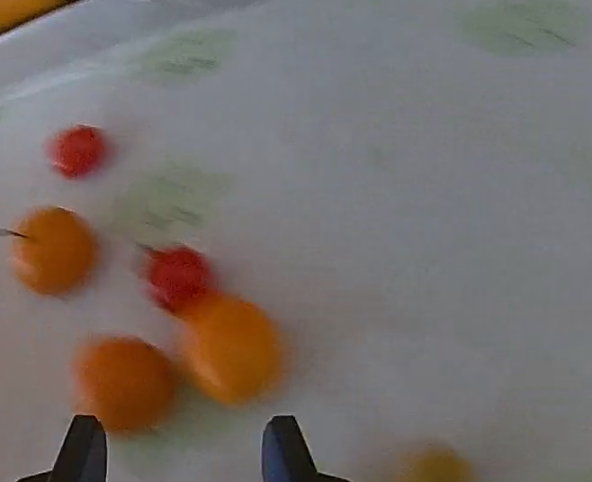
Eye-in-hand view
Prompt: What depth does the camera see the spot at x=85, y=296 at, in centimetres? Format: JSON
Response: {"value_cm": 23.9}

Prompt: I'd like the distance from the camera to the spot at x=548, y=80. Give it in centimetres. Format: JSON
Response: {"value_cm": 21.5}

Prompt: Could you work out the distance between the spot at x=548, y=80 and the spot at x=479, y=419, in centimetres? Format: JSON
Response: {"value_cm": 14.2}

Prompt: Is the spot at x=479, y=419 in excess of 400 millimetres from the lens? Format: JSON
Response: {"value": false}

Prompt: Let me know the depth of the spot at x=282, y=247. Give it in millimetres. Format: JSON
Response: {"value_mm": 219}

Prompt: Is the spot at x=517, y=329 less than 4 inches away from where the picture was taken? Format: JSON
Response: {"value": false}

